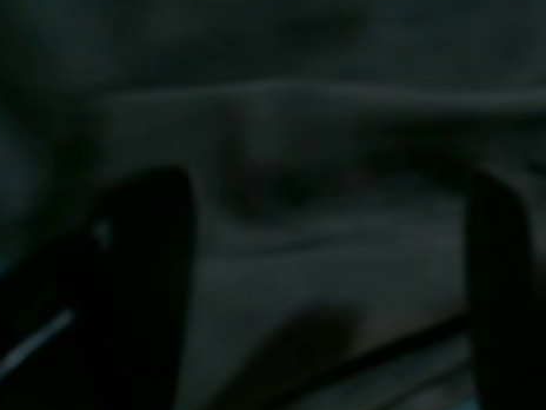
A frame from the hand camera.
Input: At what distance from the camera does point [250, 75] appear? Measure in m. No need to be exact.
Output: Close to 0.19 metres.
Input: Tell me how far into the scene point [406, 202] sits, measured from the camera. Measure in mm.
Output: It's 182 millimetres away.
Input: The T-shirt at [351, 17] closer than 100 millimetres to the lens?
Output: No.
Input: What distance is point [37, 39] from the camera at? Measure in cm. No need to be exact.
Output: The depth is 19 centimetres.
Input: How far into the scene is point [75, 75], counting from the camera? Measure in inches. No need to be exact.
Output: Around 8 inches.
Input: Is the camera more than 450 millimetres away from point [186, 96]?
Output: No.
